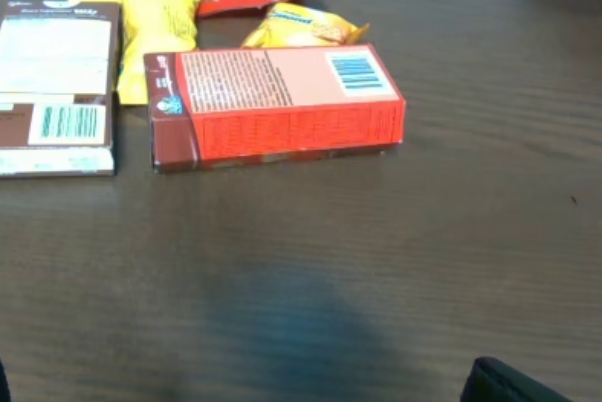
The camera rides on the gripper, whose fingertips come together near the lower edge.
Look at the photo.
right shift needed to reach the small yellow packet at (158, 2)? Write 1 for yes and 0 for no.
0

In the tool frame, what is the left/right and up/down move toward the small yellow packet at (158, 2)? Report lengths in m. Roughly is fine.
It's 0.05 metres left and 0.05 metres up.

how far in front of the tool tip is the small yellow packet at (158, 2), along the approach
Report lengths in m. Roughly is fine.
0.29 metres from the fingertips.

